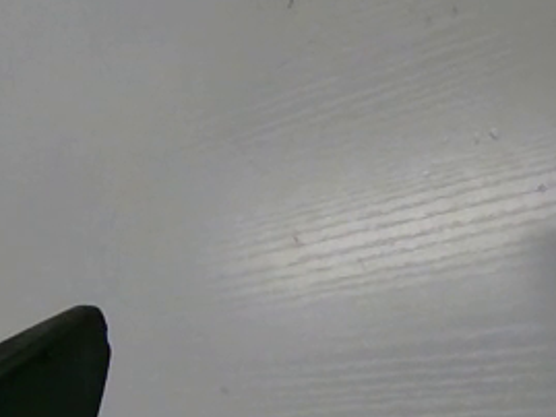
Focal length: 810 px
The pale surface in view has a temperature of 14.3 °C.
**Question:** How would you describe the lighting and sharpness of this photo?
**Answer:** The image is dim and soft, with a glare of reflected light on the right side.

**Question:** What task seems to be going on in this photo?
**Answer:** No clear task is visible, as the camera just faces a mostly empty surface.

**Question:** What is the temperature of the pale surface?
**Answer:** 14.3 °C

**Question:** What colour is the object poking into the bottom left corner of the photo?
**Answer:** Black

**Question:** How much farther than the spot at x=542, y=139 is the spot at x=58, y=302 from the camera?
**Answer:** by 121 mm

**Question:** Depth to the bare white table at pixel x=408, y=147, please.
**Answer:** 294 mm.

**Question:** i need the depth for the spot at x=253, y=242
**Answer:** 331 mm.

